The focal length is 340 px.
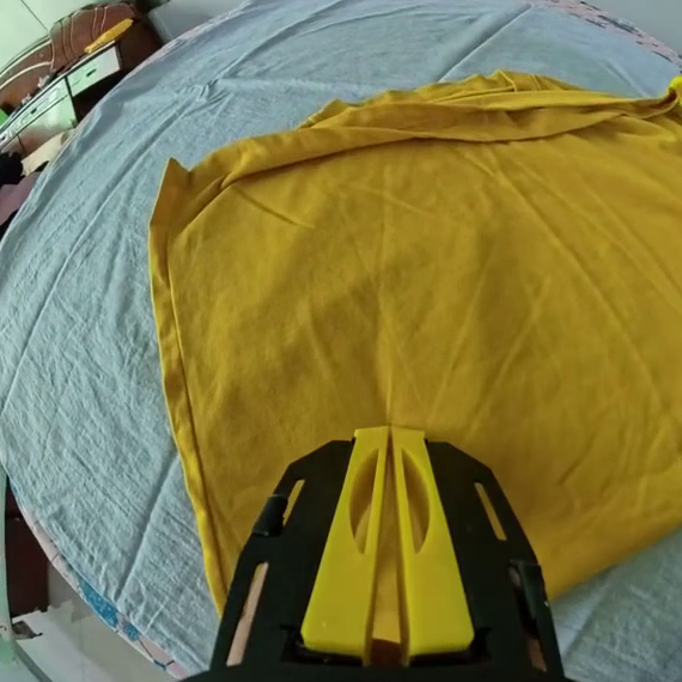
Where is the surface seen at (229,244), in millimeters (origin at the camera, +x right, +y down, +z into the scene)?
(-86, -77, 259)

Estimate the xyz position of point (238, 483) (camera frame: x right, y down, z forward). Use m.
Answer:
(-0.063, 0.082, 0.185)

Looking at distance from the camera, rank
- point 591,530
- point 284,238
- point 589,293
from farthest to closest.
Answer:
point 284,238, point 589,293, point 591,530

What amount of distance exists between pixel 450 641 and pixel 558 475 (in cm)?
15.2

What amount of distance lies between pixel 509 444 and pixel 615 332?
4.34 inches

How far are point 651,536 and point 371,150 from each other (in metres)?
0.347

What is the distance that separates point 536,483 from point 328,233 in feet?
0.691

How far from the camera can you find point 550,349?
18.3cm

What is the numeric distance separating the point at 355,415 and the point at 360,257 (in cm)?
10.5

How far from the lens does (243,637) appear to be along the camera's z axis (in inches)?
1.95

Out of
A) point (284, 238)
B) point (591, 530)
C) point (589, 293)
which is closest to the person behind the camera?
point (591, 530)

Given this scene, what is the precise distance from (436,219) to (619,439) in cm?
18.9

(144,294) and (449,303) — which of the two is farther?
(144,294)

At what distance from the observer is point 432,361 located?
0.194 m

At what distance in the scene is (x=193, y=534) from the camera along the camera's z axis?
0.191m

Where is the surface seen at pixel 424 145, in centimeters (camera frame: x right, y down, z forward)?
(6.4, -17.0, 26.7)

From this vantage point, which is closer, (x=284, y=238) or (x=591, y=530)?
(x=591, y=530)

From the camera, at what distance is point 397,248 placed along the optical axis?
0.743 feet

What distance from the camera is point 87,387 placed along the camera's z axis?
0.260 meters

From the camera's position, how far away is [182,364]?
22.1cm

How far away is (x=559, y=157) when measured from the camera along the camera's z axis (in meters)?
0.244

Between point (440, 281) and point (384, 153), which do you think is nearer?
point (440, 281)

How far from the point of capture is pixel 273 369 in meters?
0.208
